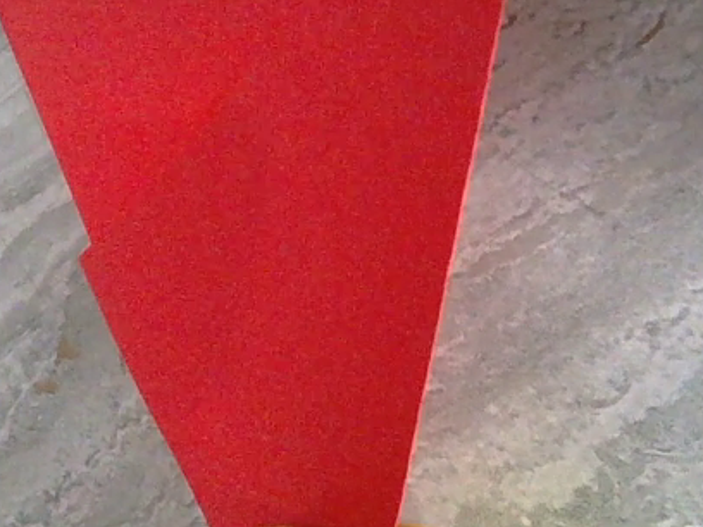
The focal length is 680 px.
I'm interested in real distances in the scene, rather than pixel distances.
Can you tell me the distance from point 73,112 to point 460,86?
0.07 meters

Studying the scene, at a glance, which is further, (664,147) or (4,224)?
(4,224)

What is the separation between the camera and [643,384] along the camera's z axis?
99mm

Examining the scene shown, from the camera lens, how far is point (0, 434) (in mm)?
120

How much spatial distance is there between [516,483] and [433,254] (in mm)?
37

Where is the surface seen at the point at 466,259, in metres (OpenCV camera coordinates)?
(0.018, -0.001, 0.106)

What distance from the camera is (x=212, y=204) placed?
0.11 m

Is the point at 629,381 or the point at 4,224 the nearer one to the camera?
the point at 629,381

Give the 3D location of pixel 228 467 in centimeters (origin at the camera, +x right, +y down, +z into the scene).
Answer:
(-2.0, 3.3, 10.7)

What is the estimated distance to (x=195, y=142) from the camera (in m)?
0.11

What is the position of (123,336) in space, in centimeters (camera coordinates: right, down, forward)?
(-4.0, 1.3, 11.6)

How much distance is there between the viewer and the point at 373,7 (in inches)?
3.89

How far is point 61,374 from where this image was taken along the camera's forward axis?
119 millimetres

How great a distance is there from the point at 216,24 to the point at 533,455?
0.271ft

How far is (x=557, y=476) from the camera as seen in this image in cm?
10.0

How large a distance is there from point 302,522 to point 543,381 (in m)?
0.04

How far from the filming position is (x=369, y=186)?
99 millimetres

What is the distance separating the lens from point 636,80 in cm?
10.3

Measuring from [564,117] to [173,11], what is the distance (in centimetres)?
6.4
